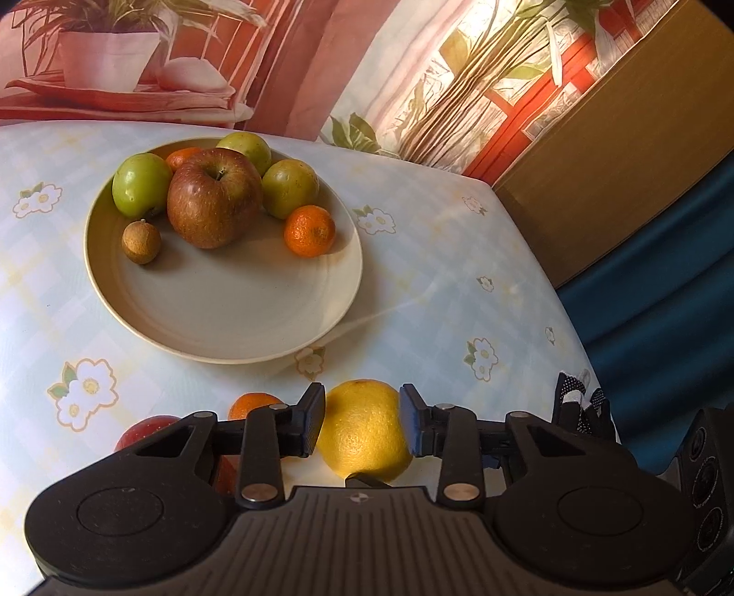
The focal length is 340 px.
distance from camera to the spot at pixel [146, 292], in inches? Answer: 7.1 in
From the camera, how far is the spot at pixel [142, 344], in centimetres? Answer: 17.0 cm
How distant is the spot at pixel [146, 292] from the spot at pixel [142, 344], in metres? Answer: 0.032 m
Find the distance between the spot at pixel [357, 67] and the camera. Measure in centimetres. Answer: 37.4 cm
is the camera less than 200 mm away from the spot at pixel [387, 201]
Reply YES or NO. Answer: NO
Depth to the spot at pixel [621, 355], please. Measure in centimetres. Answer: 54.8 cm
